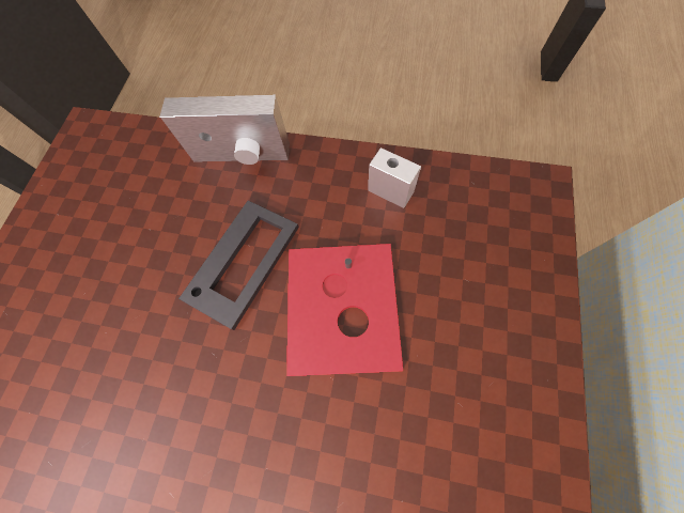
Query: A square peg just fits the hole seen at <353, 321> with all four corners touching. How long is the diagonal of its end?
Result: approx. 41 mm
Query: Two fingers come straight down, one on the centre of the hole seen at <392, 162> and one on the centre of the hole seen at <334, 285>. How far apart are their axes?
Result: approx. 174 mm
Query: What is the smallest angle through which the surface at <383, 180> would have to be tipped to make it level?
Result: approx. 90°
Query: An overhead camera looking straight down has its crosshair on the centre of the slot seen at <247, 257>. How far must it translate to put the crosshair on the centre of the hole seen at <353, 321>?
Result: approx. 173 mm
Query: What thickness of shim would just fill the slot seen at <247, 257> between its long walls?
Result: approx. 43 mm
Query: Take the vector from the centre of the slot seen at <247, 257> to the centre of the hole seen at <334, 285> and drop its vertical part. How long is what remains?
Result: approx. 131 mm
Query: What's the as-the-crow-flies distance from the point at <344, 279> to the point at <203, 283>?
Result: approx. 194 mm
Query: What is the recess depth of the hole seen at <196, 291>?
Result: approx. 11 mm
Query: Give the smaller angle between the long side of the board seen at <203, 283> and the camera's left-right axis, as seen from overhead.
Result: approx. 62°
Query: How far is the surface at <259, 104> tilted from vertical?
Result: approx. 90°
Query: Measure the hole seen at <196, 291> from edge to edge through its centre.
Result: approx. 14 mm
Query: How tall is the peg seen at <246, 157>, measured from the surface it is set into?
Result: approx. 22 mm
